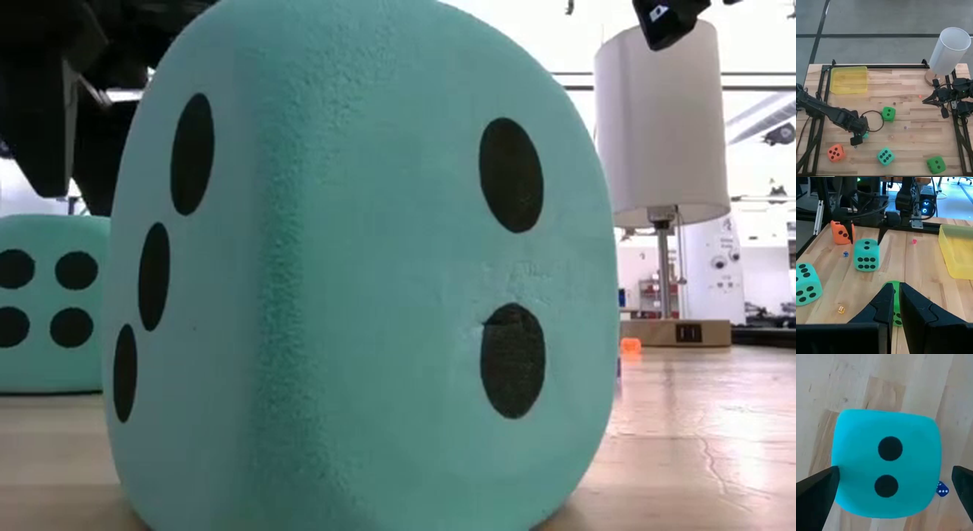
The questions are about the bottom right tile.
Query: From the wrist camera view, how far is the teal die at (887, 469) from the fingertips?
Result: 7 millimeters
